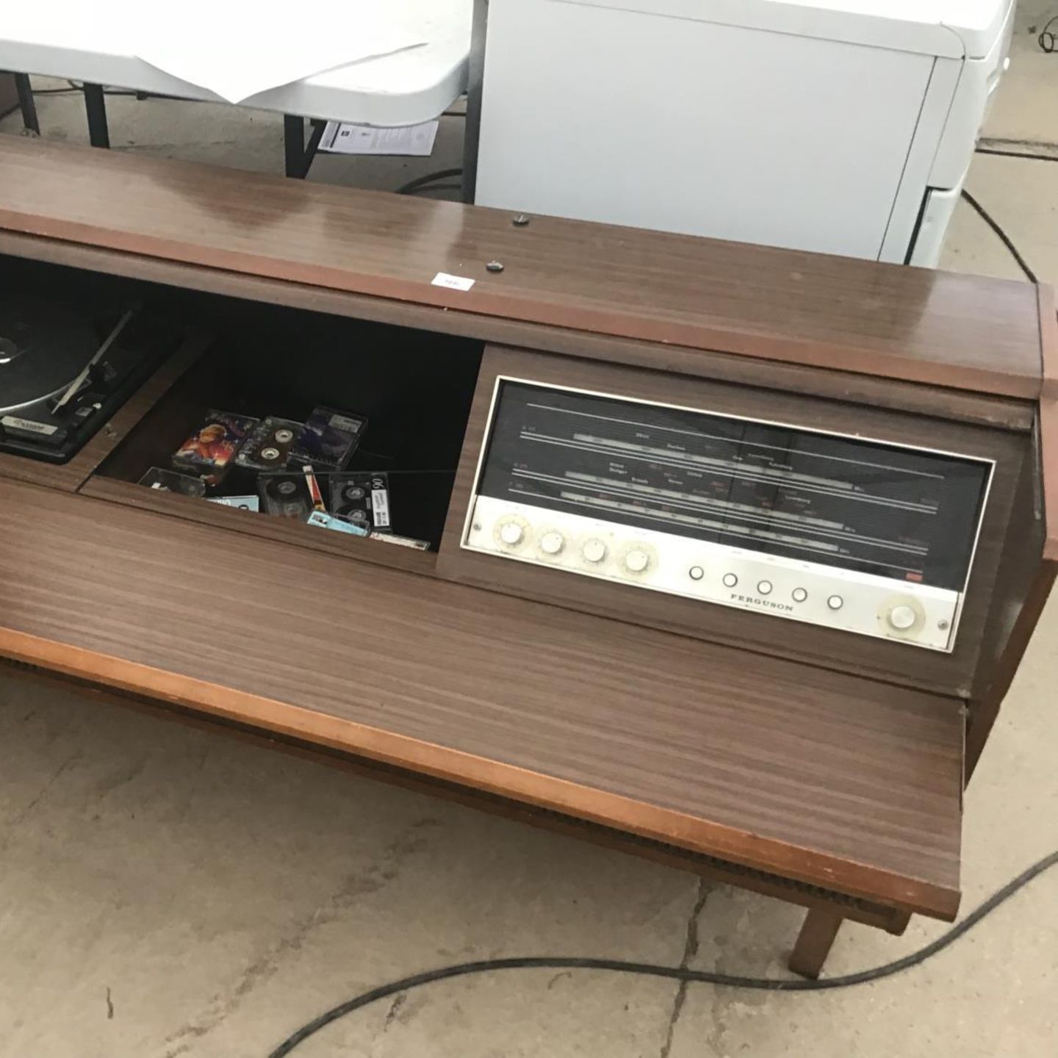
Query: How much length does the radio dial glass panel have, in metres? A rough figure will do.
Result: 0.5 m
